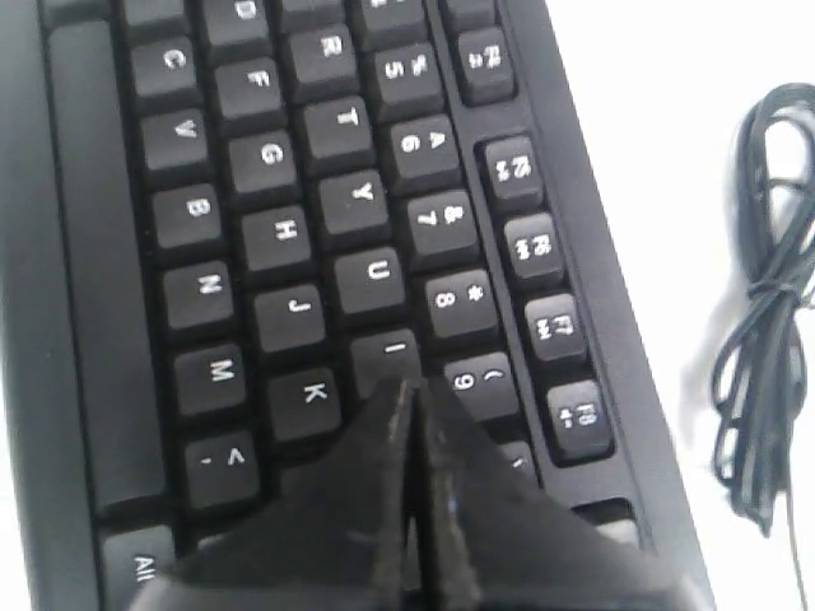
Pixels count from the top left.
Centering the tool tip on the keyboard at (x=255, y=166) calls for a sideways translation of 36 mm to the left.
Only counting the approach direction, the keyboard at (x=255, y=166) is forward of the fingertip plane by 46 mm.
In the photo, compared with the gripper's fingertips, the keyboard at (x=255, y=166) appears higher.
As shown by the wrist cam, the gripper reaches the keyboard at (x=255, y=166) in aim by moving up.
